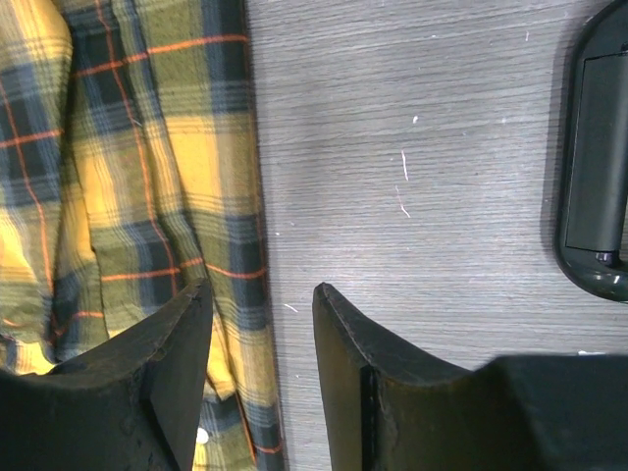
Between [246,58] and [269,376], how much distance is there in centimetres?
19.7

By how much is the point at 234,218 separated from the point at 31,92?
134 mm

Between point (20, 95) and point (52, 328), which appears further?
point (52, 328)

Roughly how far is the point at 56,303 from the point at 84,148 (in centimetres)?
10.9

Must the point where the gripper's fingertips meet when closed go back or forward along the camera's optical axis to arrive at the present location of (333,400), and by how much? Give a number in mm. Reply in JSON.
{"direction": "back", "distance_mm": 44}

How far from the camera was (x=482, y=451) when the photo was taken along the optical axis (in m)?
0.041

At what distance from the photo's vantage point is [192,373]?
0.354 ft

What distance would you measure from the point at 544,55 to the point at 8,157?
30.0cm

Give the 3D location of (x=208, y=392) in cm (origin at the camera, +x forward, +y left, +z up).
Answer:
(29.3, 7.5, -11.2)

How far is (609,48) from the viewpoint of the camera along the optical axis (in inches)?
7.80

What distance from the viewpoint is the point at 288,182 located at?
0.257 metres

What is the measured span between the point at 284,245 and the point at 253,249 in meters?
0.025

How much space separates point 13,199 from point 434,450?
0.283 metres

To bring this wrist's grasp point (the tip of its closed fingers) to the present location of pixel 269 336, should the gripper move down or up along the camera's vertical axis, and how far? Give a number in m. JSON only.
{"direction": "down", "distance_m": 0.045}

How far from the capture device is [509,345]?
0.264 meters

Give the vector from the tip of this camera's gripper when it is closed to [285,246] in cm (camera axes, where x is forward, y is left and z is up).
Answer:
(12.0, 0.0, 1.3)

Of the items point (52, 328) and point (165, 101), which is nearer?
point (165, 101)

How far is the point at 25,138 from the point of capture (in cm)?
23.3

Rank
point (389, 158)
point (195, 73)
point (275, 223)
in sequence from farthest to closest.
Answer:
point (275, 223)
point (389, 158)
point (195, 73)

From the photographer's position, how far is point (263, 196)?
0.860ft

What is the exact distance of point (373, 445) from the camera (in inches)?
2.60

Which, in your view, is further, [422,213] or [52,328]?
[52,328]

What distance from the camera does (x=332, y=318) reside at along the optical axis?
0.349ft

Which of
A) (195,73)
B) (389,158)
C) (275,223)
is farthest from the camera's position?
(275,223)

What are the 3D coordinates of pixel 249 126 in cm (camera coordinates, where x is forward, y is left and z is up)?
(23.2, 3.6, 6.0)

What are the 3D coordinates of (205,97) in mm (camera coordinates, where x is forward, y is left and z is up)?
(224, 59, 74)

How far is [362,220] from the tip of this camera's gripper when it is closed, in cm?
12.2
